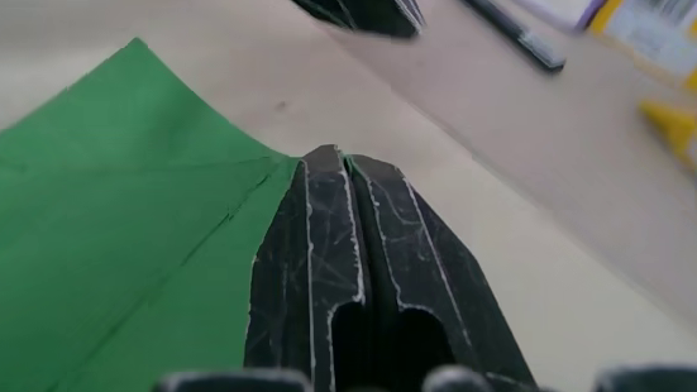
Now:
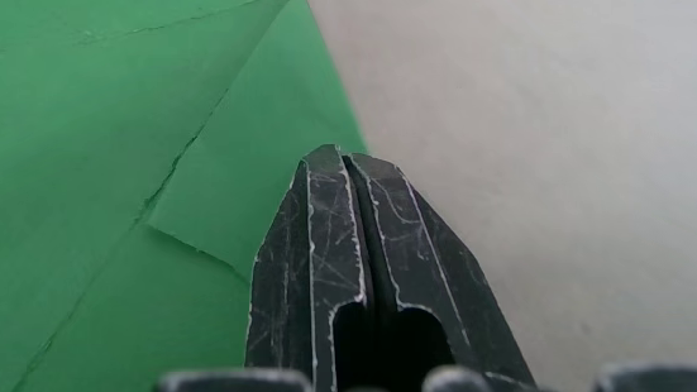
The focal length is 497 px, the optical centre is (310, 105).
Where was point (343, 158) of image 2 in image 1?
on the gripper
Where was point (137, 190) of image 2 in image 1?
out of view
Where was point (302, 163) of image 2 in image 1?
on the gripper
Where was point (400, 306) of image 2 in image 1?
on the gripper
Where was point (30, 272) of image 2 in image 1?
out of view
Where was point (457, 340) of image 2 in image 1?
on the gripper
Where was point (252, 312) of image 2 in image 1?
on the gripper
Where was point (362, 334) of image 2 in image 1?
on the gripper
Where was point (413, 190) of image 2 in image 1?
on the gripper
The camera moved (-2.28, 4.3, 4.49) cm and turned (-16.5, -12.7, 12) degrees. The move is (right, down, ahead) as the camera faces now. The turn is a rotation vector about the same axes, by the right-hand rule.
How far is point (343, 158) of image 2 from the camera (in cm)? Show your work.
Same point in image 1: it moves with the camera, so can't triangulate
Depth by eye ≈ 8.5 cm
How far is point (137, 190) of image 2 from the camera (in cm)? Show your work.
Same point in image 1: out of view, so can't triangulate
Depth by eye ≈ 10.5 cm
